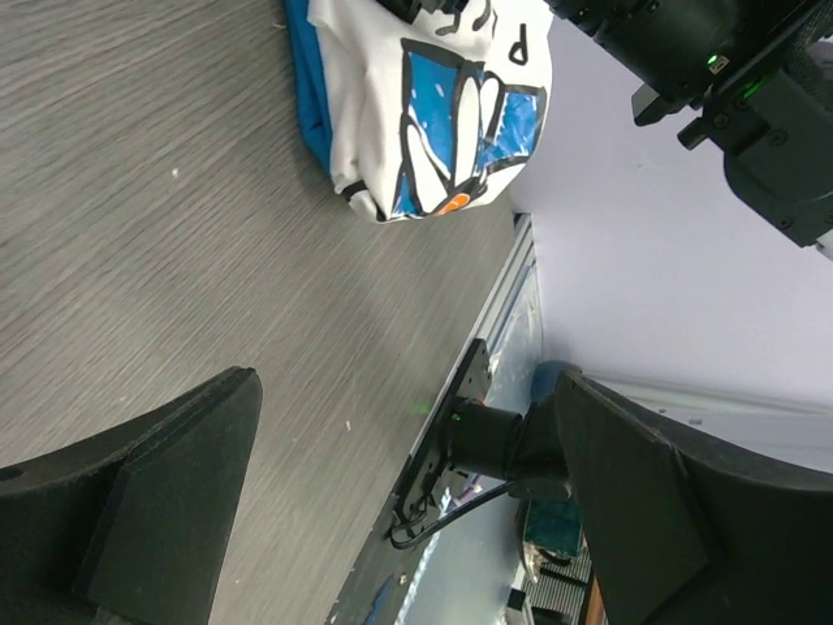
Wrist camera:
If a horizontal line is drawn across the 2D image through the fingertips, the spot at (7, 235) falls above it.
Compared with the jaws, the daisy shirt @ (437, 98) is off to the right.
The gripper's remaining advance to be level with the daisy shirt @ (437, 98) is 6.9 in.
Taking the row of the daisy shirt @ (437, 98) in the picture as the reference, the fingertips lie below it.
